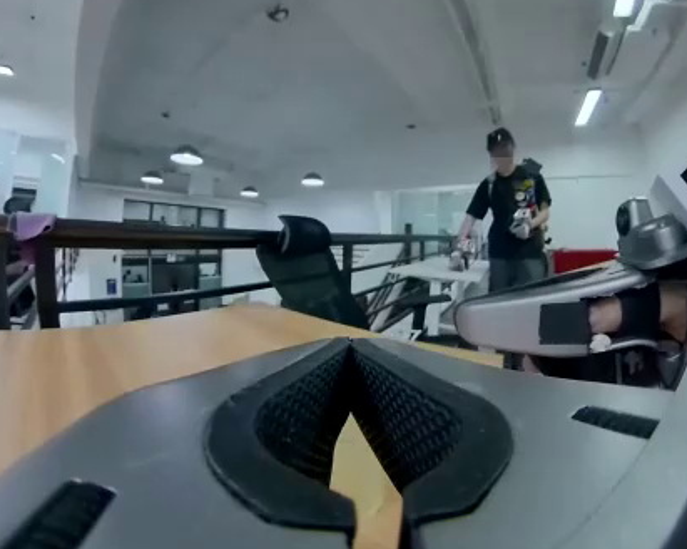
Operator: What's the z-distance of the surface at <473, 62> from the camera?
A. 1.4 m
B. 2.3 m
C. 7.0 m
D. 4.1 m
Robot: B. 2.3 m
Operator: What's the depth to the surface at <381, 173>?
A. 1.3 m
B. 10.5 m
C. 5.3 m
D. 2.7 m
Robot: C. 5.3 m
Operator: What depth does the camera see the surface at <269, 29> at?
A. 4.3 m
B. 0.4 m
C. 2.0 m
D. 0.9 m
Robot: C. 2.0 m
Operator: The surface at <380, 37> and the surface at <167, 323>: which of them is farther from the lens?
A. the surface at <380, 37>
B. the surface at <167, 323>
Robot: A. the surface at <380, 37>
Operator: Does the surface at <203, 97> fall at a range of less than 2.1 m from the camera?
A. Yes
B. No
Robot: B. No
